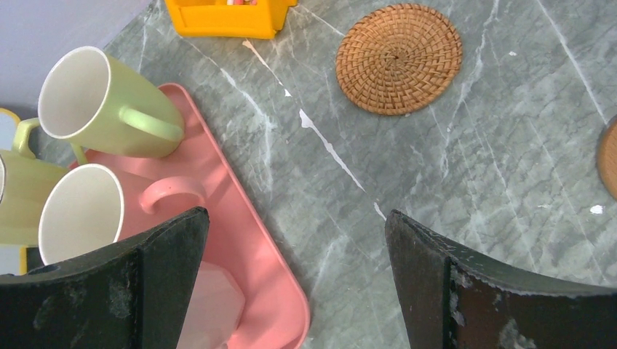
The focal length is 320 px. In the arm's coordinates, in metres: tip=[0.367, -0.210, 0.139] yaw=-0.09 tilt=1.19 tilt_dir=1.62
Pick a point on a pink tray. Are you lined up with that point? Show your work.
Pink tray: pixel (241, 247)
Going straight down, the gripper lands at: (346, 236)
Error right in the image ≈ -0.097 m
Error up in the image ≈ -0.009 m
Image right, in the arm's axes = (cos(yaw), sin(yaw)) = (cos(-0.09), sin(-0.09)) = (0.996, -0.090)
Image up, in the arm's axes = (-sin(yaw), cos(yaw)) = (0.090, 0.996)
Move = error right · image right + error up · image up = -0.097 · (0.996, -0.090) + (-0.009) · (0.090, 0.996) = (-0.097, 0.000) m
New position = tip + move = (0.367, -0.210) + (-0.097, 0.000) = (0.270, -0.210) m
Length of the move = √((-0.097)² + 0.000²) = 0.097 m
Lined up (within 0.02 m)? 0.097 ≥ 0.02, so no
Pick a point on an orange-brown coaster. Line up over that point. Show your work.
Orange-brown coaster: pixel (607, 149)
Going straight down, the gripper lands at: (346, 236)
Error right in the image ≈ 0.182 m
Error up in the image ≈ 0.054 m
Image right, in the arm's axes = (cos(yaw), sin(yaw)) = (cos(-0.09), sin(-0.09)) = (0.996, -0.090)
Image up, in the arm's axes = (-sin(yaw), cos(yaw)) = (0.090, 0.996)
Move = error right · image right + error up · image up = 0.182 · (0.996, -0.090) + 0.054 · (0.090, 0.996) = (0.186, 0.037) m
New position = tip + move = (0.367, -0.210) + (0.186, 0.037) = (0.553, -0.173) m
Length of the move = √(0.186² + 0.037²) = 0.190 m
Lined up before the move (within 0.02 m)? 0.190 ≥ 0.02, so no
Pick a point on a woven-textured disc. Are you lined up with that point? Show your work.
Woven-textured disc: pixel (399, 56)
Going straight down, the gripper lands at: (346, 236)
Error right in the image ≈ 0.053 m
Error up in the image ≈ 0.153 m
Image right, in the arm's axes = (cos(yaw), sin(yaw)) = (cos(-0.09), sin(-0.09)) = (0.996, -0.090)
Image up, in the arm's axes = (-sin(yaw), cos(yaw)) = (0.090, 0.996)
Move = error right · image right + error up · image up = 0.053 · (0.996, -0.090) + 0.153 · (0.090, 0.996) = (0.067, 0.148) m
New position = tip + move = (0.367, -0.210) + (0.067, 0.148) = (0.434, -0.062) m
Length of the move = √(0.067² + 0.148²) = 0.162 m
Lined up (within 0.02 m)? 0.162 ≥ 0.02, so no
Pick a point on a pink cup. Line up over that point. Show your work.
Pink cup: pixel (103, 203)
Going straight down, the gripper lands at: (346, 236)
Error right in the image ≈ -0.192 m
Error up in the image ≈ 0.024 m
Image right, in the arm's axes = (cos(yaw), sin(yaw)) = (cos(-0.09), sin(-0.09)) = (0.996, -0.090)
Image up, in the arm's axes = (-sin(yaw), cos(yaw)) = (0.090, 0.996)
Move = error right · image right + error up · image up = -0.192 · (0.996, -0.090) + 0.024 · (0.090, 0.996) = (-0.189, 0.041) m
New position = tip + move = (0.367, -0.210) + (-0.189, 0.041) = (0.178, -0.169) m
Length of the move = √((-0.189)² + 0.041²) = 0.193 m
Lined up before the move (within 0.02 m)? 0.193 ≥ 0.02, so no
